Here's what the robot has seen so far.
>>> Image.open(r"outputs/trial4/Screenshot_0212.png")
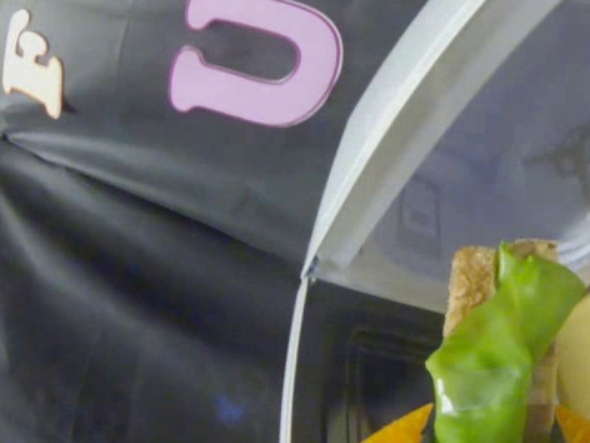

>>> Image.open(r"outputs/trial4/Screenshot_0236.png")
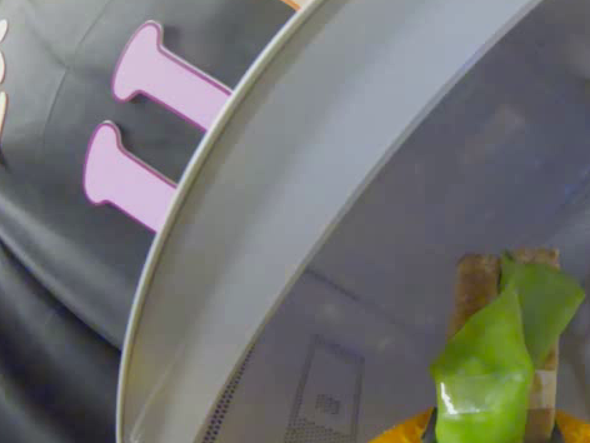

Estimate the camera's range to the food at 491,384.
Maybe 9.0 cm.
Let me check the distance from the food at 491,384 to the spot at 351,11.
Close to 10.8 cm.
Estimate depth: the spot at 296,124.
About 8.0 cm.
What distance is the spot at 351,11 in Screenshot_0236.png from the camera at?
Roughly 6.9 cm.
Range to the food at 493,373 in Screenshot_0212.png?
Looks like 9.1 cm.
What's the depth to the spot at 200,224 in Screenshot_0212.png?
I'd say 90.1 cm.
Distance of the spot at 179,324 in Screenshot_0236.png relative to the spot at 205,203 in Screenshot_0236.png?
Straight line: 4.2 cm.
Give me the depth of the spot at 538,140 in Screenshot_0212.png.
About 32.4 cm from the camera.
